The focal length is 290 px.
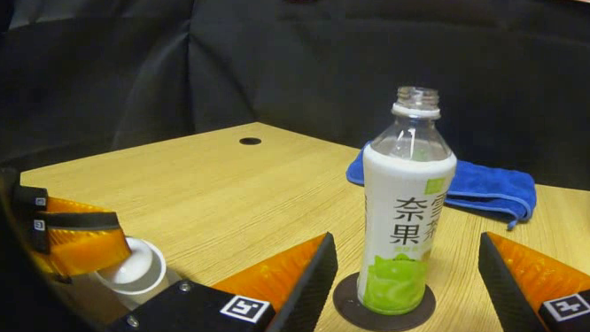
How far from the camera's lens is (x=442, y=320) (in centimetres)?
20.4

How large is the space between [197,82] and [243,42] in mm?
245

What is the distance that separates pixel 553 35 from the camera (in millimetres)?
268

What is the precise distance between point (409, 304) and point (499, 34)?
19.35 inches

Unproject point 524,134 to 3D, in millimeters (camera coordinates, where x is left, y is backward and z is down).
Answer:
(-410, -385, -52)

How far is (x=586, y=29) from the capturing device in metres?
0.22

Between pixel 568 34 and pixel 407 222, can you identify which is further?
pixel 568 34

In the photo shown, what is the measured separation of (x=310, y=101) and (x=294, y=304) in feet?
1.94

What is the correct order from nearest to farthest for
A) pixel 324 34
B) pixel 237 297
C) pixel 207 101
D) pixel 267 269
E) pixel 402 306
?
pixel 237 297
pixel 267 269
pixel 402 306
pixel 324 34
pixel 207 101

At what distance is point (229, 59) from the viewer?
0.74 metres

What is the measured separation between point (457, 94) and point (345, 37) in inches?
10.53

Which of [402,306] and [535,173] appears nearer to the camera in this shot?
[402,306]

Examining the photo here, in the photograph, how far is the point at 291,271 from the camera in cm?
12.1

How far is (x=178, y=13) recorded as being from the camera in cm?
70.9

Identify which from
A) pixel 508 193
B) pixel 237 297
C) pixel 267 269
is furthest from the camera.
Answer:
pixel 508 193

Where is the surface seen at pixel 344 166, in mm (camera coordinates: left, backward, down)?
(-98, -562, 2)

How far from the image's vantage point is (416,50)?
0.46 metres

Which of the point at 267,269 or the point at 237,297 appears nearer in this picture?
the point at 237,297

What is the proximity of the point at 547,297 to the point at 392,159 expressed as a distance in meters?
0.11

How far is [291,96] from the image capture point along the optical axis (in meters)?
0.67

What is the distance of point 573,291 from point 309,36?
63.5 cm

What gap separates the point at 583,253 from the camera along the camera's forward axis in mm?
210

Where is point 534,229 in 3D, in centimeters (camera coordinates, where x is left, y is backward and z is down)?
(-32.1, -28.9, 12.6)
